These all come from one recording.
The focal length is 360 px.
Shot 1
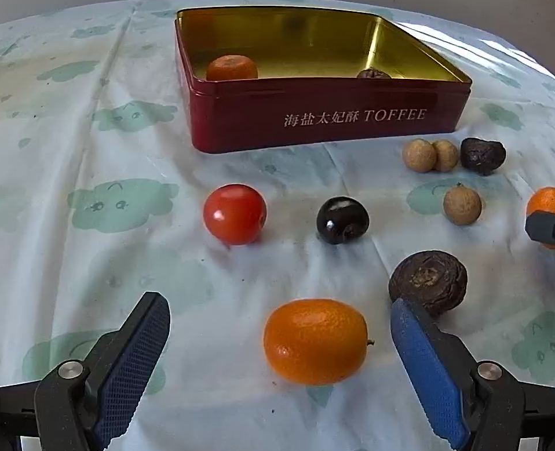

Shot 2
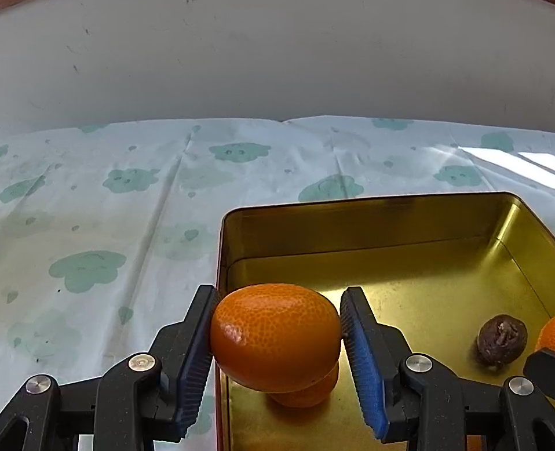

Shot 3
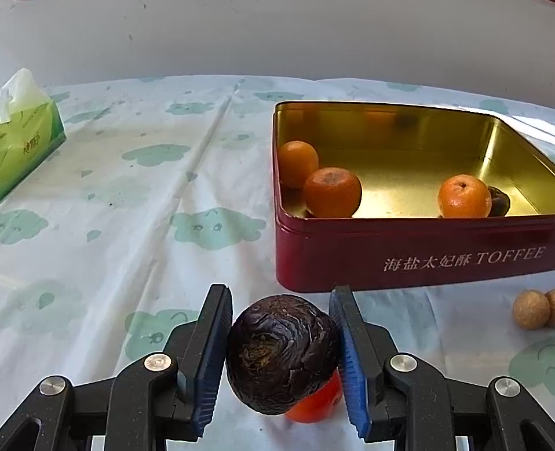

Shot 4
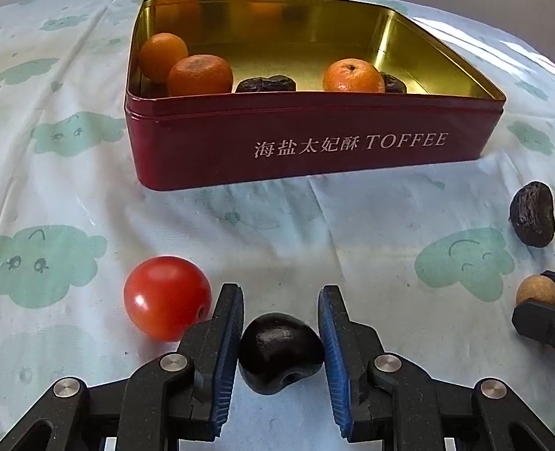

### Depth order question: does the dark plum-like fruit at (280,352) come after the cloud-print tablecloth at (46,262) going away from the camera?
Nope.

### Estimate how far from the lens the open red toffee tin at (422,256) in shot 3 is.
That's 188 millimetres.

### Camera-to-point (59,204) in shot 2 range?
Around 319 millimetres.

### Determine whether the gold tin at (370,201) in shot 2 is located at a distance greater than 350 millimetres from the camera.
Nope.

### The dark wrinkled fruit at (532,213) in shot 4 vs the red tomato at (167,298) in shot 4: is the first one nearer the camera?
Nope.

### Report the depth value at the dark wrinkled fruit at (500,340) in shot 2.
182 millimetres from the camera.

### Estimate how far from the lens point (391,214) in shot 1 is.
Point (391,214) in shot 1 sits about 210 millimetres away.

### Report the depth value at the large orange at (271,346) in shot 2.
98 millimetres.

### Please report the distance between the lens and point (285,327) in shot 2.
About 101 millimetres.

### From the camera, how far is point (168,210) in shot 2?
It's 312 millimetres away.

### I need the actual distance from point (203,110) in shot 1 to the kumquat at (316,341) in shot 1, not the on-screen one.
Roughly 151 millimetres.

